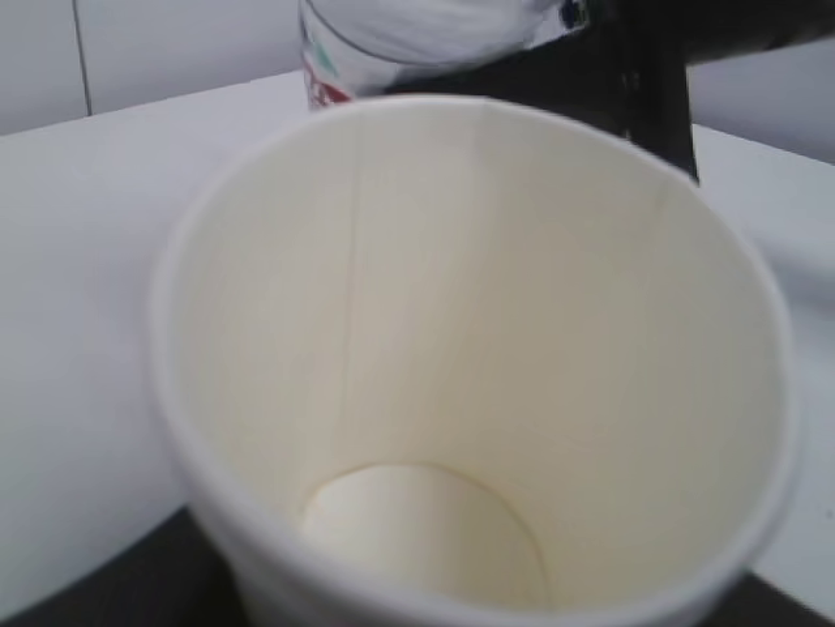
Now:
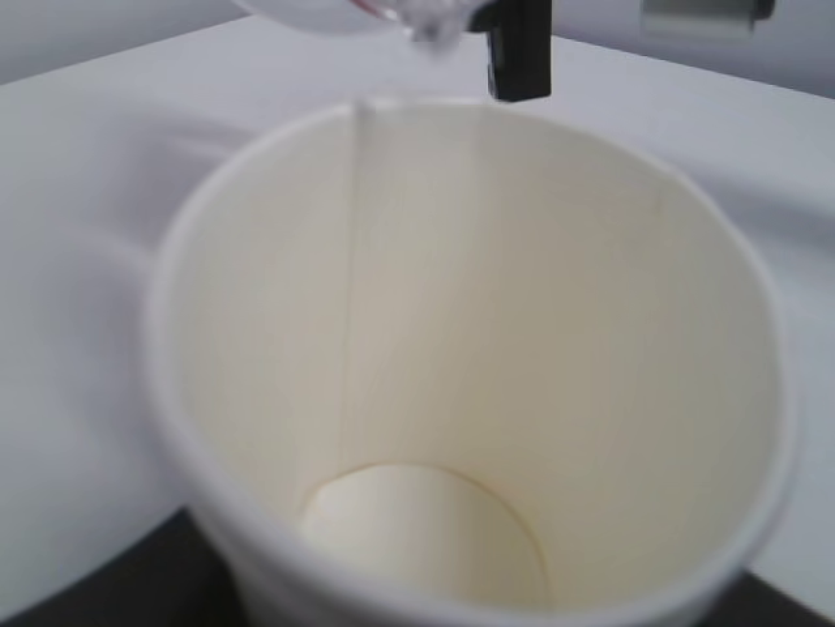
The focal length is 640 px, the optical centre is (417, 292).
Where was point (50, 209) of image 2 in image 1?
[141, 230]
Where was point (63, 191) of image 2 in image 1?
[153, 214]
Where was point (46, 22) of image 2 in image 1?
[145, 58]
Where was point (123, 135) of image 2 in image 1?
[209, 166]
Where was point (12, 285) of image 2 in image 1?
[105, 297]
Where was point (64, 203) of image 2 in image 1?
[154, 225]
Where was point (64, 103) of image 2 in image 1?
[156, 133]
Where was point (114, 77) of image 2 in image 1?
[202, 112]
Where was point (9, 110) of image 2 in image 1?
[106, 135]
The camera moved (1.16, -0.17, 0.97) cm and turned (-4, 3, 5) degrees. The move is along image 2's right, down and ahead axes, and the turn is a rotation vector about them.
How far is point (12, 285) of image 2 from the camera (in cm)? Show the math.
Match in image 1: (105, 297)
Lens distortion: small
With the camera's turn undone = (105, 297) rotated by (4, -3, -5) degrees = (62, 281)
Disparity in x = 62 - 12 = 50 px
Pixels from centre = 62 - 417 = -355 px
Depth = (focal length * move right - pixels from centre * move ahead) / disparity = (640 * 1.16 - (-355) * 0.97) / 50 = (742.4 - (-344.35)) / 50 = 1086.75 / 50 = 21.7 cm
